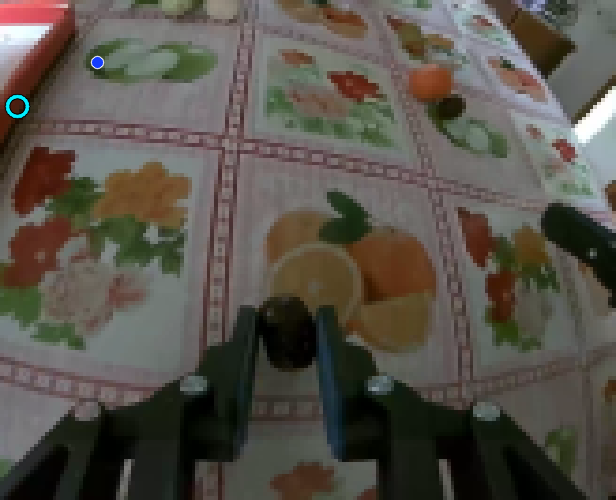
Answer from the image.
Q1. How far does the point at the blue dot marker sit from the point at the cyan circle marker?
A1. The distance is about 63 mm.

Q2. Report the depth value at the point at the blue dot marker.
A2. Approximately 163 mm.

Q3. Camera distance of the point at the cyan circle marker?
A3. Roughly 121 mm.

